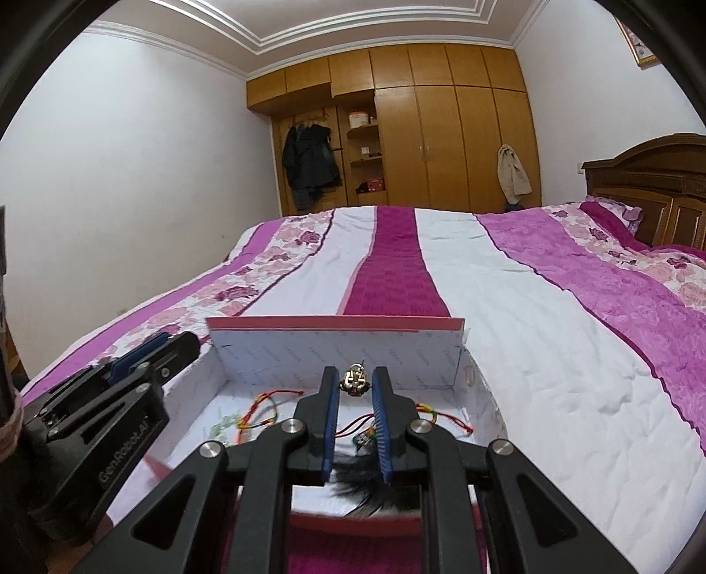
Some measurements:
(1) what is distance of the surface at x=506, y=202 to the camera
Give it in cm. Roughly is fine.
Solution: About 217 centimetres from the camera.
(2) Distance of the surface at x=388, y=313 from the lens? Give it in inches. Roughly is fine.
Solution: Approximately 17 inches.
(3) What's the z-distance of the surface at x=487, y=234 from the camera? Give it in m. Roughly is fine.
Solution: It's about 0.93 metres away.
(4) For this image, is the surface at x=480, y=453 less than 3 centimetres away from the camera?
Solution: No.
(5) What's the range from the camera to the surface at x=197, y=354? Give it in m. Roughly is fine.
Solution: Estimated at 0.15 metres.
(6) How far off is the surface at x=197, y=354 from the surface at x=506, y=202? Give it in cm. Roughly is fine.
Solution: Somewhere around 276 centimetres.
